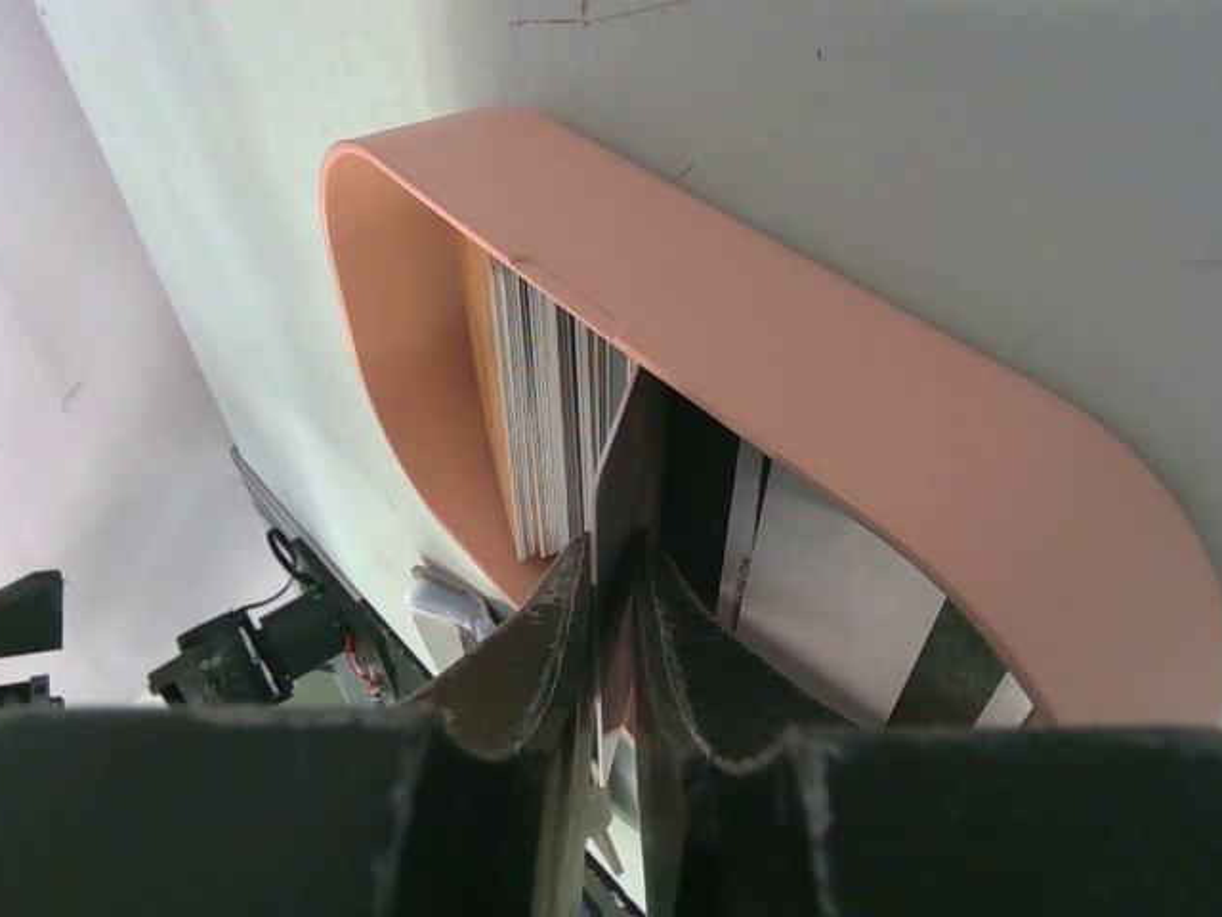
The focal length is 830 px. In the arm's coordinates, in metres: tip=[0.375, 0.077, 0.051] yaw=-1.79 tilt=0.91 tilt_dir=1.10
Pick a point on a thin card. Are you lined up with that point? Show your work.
Thin card: pixel (629, 449)
Where the gripper would land if lowered vertically: (691, 506)
Offset right in the image ≈ 0.003 m
Offset up in the image ≈ 0.024 m
Image right, in the arm's axes = (cos(yaw), sin(yaw)) = (cos(-1.79), sin(-1.79)) = (-0.217, -0.976)
Image up, in the arm's axes = (-sin(yaw), cos(yaw)) = (0.976, -0.217)
Move = offset right × image right + offset up × image up = 0.003 × (-0.217, -0.976) + 0.024 × (0.976, -0.217) = (0.023, -0.008) m
Goal = tip + move = (0.375, 0.077) + (0.023, -0.008) = (0.398, 0.069) m
Distance to move = √(0.023² + (-0.008)²) = 0.024 m
Lined up (within 0.02 m)? 0.024 ≥ 0.02, so no
